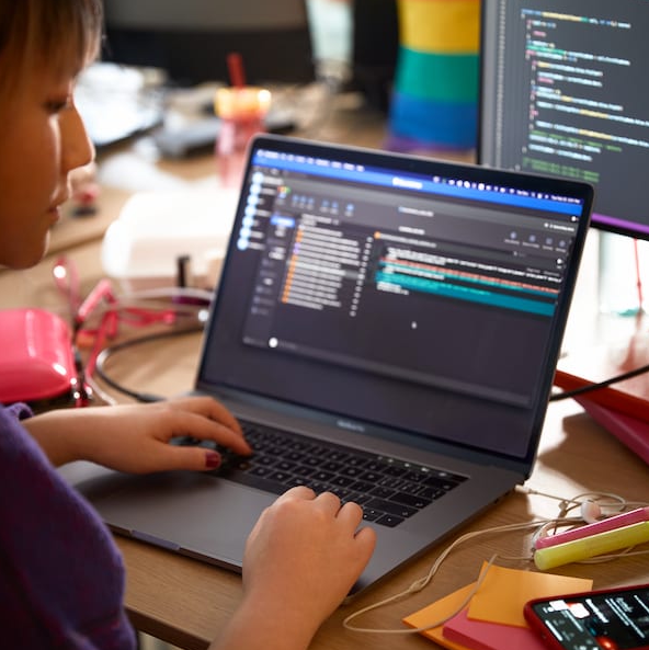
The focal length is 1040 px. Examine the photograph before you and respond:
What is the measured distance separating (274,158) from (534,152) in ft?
0.95

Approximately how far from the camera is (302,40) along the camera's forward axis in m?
2.02

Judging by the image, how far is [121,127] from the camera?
2.13 m

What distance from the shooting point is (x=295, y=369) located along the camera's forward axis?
108cm

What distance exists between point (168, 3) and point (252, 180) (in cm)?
108

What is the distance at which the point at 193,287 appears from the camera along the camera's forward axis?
4.54 ft

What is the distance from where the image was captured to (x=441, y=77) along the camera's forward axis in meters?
1.88

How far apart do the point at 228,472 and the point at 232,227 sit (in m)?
0.29

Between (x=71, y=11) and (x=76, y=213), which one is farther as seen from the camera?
(x=76, y=213)

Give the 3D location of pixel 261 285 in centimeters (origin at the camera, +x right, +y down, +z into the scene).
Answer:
(-7, -4, 111)

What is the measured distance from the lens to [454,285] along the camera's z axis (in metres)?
1.01

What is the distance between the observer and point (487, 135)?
120 centimetres

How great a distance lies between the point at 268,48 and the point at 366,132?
0.95ft

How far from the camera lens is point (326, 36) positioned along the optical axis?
2.46 meters

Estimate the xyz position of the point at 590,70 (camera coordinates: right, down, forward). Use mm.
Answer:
(272, -260, 1067)

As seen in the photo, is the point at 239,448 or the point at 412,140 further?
the point at 412,140

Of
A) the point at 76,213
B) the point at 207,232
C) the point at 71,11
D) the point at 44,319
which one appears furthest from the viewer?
the point at 76,213

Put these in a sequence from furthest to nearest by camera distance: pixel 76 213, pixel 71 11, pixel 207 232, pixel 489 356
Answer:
pixel 76 213 > pixel 207 232 > pixel 489 356 > pixel 71 11

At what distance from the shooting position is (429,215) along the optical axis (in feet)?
3.37

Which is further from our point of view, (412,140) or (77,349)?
(412,140)

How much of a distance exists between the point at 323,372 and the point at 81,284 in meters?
0.54

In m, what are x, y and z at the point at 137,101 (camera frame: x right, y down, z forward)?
(-0.42, -0.50, 2.33)

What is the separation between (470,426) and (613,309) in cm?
34
